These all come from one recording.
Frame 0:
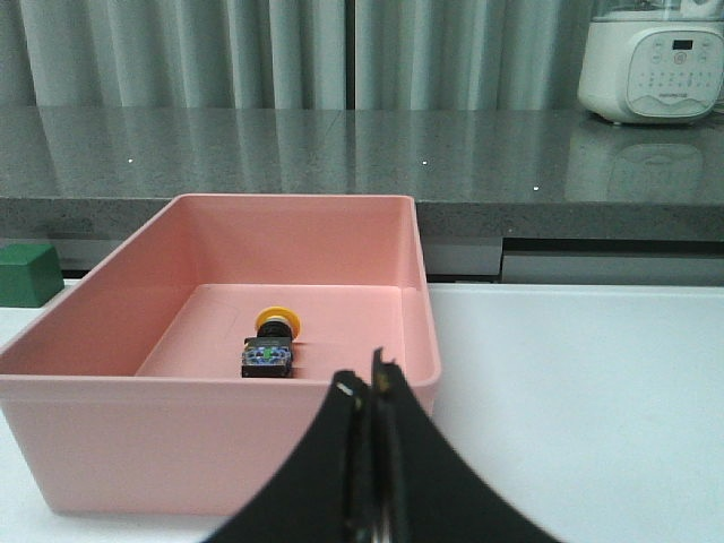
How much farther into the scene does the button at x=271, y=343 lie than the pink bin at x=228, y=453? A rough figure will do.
About 134 millimeters.
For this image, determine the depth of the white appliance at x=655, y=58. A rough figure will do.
859 millimeters or so.
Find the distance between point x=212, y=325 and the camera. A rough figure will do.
About 524 millimeters.
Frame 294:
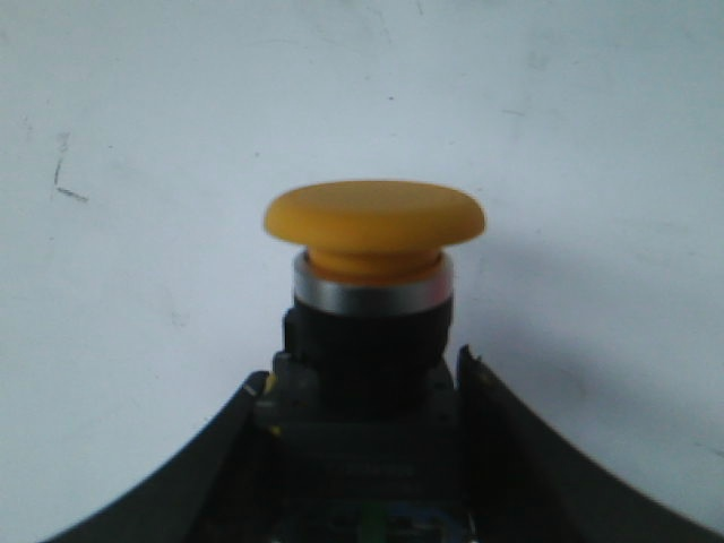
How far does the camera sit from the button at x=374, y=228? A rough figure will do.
The camera is 85 millimeters from the button at x=374, y=228.
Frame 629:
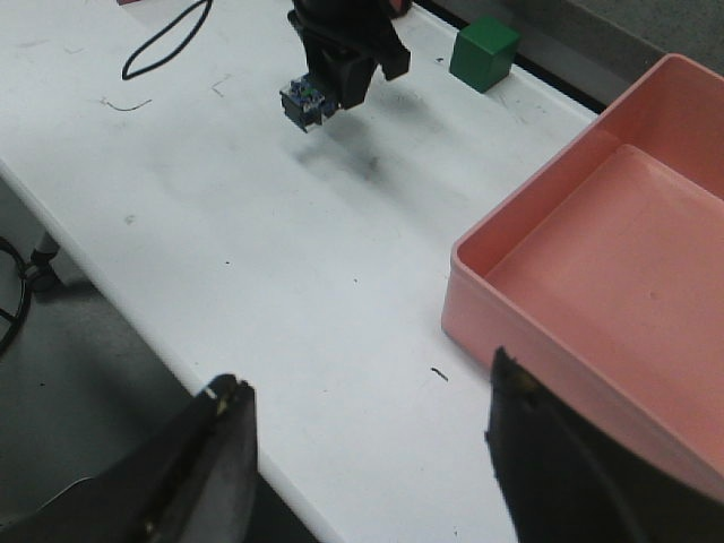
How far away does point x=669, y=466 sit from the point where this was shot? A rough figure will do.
Estimated at 326 millimeters.
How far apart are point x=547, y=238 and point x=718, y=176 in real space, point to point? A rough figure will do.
I'd say 177 millimeters.
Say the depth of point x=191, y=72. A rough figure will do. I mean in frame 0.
It's roughly 1140 millimeters from the lens.
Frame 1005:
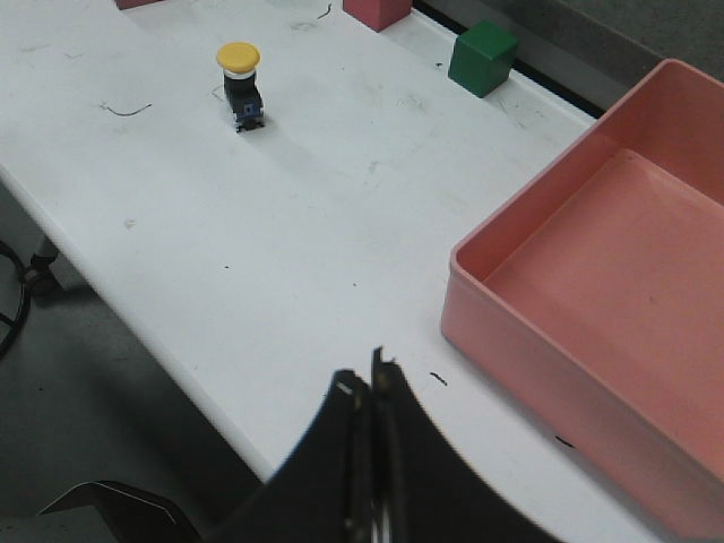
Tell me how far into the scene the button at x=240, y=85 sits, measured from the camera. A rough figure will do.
508 millimeters or so.
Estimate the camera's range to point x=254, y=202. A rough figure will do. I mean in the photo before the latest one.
About 499 millimeters from the camera.
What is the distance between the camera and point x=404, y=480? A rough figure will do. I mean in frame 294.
About 92 millimeters.
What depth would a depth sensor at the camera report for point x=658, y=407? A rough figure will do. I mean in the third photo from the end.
It's 231 millimeters away.
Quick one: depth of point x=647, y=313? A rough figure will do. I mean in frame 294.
Its depth is about 232 millimeters.
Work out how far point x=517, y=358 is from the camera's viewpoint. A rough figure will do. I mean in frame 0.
Maybe 479 millimeters.
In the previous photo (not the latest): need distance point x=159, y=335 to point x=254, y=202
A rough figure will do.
~143 millimeters
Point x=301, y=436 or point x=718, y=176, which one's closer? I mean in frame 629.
That's point x=301, y=436.
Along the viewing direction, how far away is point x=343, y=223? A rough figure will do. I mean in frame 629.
Point x=343, y=223 sits about 494 millimeters away.
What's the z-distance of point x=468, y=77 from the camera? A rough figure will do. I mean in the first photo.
It's roughly 1138 millimeters from the lens.
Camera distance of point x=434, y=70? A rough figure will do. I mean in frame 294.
The depth is 244 millimeters.
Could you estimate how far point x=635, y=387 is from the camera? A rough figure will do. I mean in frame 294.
It's about 233 millimeters away.
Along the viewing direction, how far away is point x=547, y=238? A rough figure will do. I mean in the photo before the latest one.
Somewhere near 491 millimeters.
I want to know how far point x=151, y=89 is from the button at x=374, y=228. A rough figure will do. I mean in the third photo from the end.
Estimated: 217 millimeters.
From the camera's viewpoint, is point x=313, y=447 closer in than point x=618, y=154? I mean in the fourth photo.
Yes.
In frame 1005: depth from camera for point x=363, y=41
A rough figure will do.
Roughly 642 millimeters.
